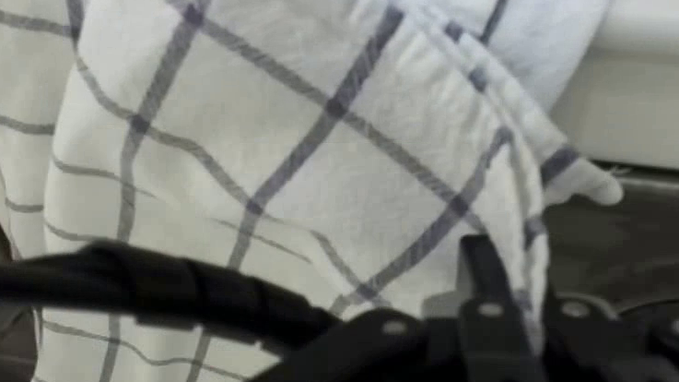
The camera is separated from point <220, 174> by 7.3 inches.
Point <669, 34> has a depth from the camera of 6.2 inches.
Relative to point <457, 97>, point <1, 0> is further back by 1.2 inches.
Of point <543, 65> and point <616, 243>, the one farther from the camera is point <616, 243>.
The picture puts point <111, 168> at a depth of 7.7 inches.
